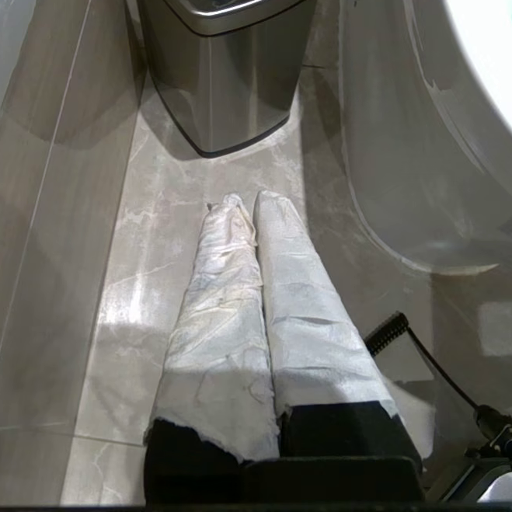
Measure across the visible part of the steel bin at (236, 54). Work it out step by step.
Real size ~ 21.1 cm
Edge pixels: (146, 54), (304, 54)
Size in pixels = 304 - 146 = 158 px
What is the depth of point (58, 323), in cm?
58.1
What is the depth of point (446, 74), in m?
0.378
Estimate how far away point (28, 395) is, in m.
0.513
